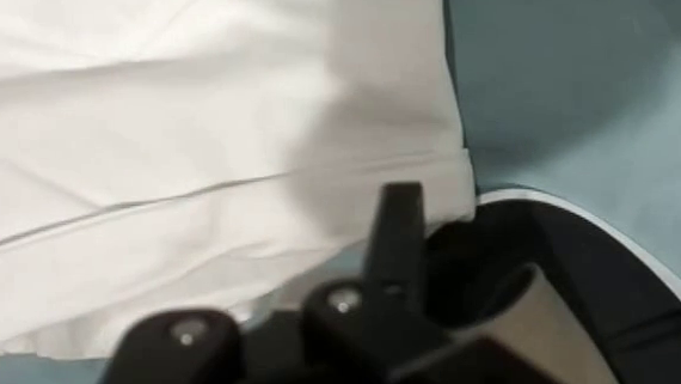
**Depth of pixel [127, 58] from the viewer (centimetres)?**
34.0 centimeters

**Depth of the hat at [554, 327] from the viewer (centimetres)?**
28.9 centimeters

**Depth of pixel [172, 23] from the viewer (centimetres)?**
33.3 centimeters

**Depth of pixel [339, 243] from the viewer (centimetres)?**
31.3 centimeters

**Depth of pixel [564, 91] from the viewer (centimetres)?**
34.0 centimeters

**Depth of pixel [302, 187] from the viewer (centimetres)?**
31.1 centimeters

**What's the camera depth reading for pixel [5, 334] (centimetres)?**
32.2 centimeters

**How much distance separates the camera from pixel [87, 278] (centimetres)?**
31.9 centimeters

